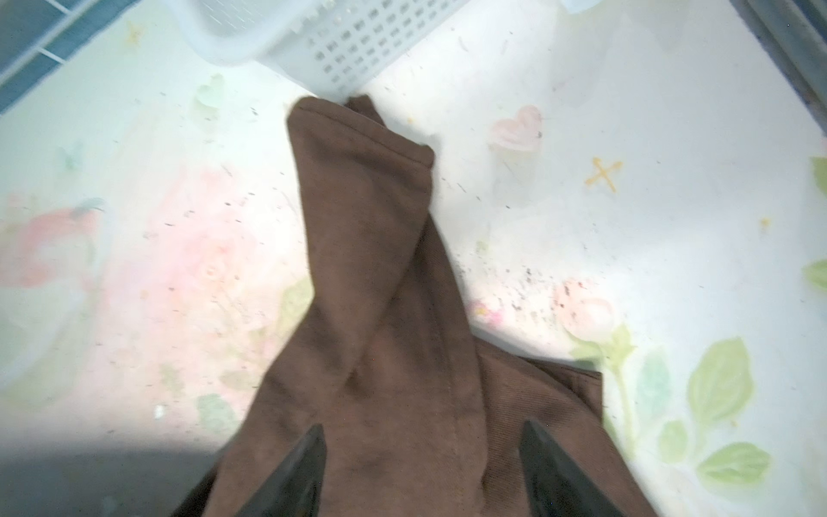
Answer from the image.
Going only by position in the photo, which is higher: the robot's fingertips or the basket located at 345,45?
the basket located at 345,45
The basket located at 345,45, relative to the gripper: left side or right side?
left
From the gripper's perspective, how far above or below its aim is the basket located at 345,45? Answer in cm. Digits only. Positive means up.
+12.5
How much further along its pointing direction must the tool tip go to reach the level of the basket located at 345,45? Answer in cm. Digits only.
18.4
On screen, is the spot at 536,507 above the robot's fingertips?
no
